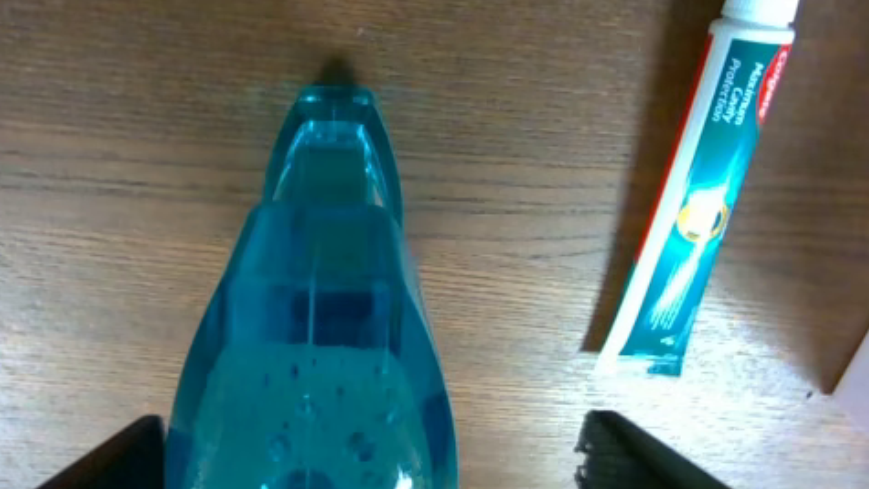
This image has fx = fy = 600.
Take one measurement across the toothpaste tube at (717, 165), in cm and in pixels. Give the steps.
Physical size: about 2.2 cm
Edges: (676, 152), (744, 174)
Apparent size = sqrt((744 - 676)^2 + (174 - 152)^2) = 71 px
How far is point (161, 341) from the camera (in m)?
0.216
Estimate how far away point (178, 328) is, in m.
0.214
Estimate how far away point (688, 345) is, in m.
0.228
